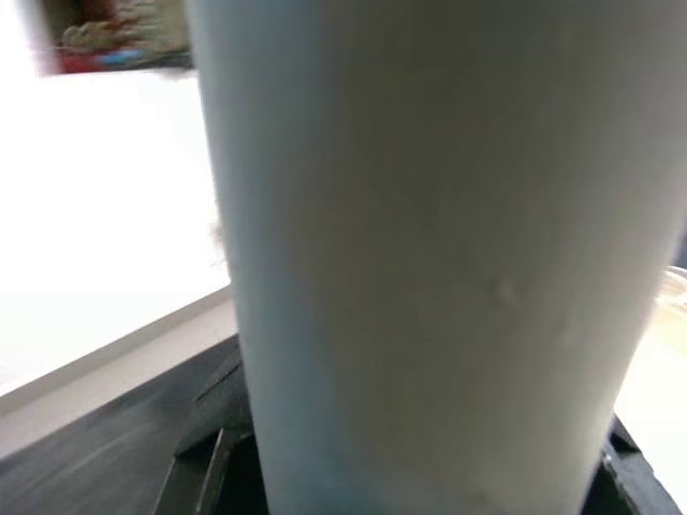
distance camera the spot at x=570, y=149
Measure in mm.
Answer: Roughly 43 mm from the viewpoint.
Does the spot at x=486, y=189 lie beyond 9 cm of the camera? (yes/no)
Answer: no
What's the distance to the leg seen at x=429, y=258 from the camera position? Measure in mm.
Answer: That's 46 mm.
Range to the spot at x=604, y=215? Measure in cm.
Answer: That's 4.6 cm.
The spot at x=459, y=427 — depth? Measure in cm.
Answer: 5.5 cm from the camera.
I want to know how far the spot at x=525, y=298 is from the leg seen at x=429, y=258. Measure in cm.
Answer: That's roughly 1.2 cm.
